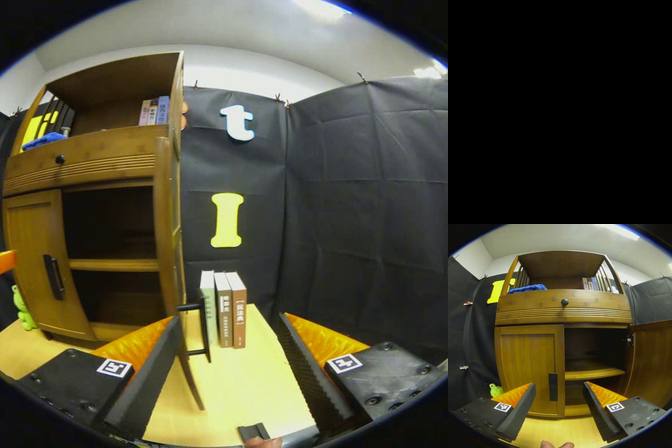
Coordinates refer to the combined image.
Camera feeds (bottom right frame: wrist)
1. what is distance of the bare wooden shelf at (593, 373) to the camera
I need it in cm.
About 37.3 centimeters
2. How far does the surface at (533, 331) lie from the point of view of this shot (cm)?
About 34.8 centimeters
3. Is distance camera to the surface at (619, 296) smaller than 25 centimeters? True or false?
False
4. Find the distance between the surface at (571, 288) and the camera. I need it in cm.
About 76.6 centimeters
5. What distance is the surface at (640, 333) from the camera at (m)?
About 0.272 meters
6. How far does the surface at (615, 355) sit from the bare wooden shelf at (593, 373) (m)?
About 0.179 meters
